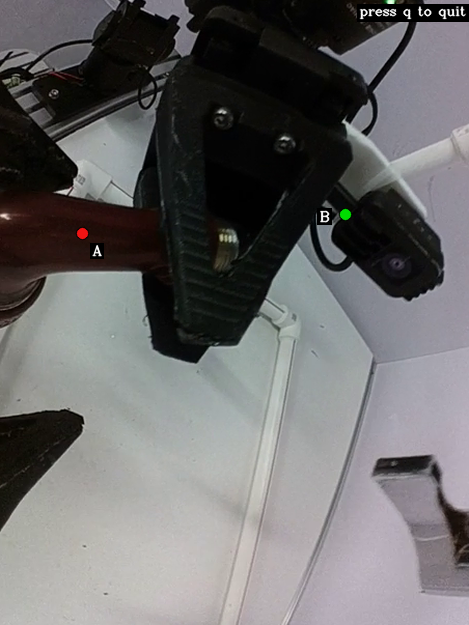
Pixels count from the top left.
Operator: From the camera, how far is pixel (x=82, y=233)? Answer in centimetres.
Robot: 8.1
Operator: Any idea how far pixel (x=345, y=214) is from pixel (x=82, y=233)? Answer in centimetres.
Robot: 11.3
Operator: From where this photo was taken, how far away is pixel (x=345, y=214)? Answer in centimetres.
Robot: 15.0
